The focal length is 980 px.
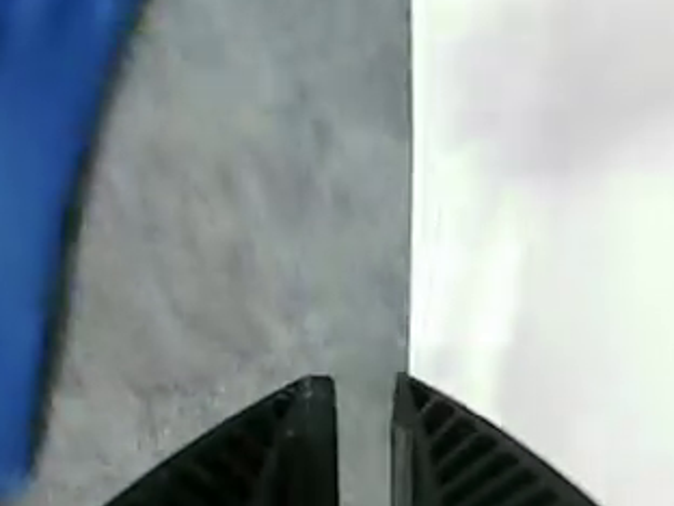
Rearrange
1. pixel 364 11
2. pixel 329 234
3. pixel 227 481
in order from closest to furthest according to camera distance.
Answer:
pixel 227 481 < pixel 364 11 < pixel 329 234

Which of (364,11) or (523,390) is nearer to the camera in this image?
(364,11)

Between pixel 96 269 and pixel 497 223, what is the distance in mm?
72

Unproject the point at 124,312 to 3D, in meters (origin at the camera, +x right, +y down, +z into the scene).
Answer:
(-0.039, 0.011, 0.182)

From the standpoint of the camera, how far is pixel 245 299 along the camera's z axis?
0.591ft

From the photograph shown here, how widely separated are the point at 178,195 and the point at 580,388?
3.37 inches

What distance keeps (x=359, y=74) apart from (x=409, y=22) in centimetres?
1.2

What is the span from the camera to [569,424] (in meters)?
0.195

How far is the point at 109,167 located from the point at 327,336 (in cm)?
5.0

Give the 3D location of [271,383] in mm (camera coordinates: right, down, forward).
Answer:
(-13, 25, 190)

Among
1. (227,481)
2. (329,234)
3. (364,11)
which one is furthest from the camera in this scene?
(329,234)

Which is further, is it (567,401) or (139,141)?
(567,401)

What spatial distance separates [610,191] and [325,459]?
0.076 m

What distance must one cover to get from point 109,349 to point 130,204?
3.2cm

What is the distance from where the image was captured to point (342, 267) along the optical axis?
0.579 ft

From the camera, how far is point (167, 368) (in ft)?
0.618

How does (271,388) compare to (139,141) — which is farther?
(271,388)

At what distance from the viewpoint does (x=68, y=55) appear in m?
0.147

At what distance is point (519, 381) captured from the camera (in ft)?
0.622

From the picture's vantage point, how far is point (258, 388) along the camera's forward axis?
0.626ft

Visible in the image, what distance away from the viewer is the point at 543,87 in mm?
158

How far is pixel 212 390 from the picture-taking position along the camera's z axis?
0.626ft

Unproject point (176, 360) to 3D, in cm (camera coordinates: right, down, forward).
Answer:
(-3.0, 2.0, 18.8)
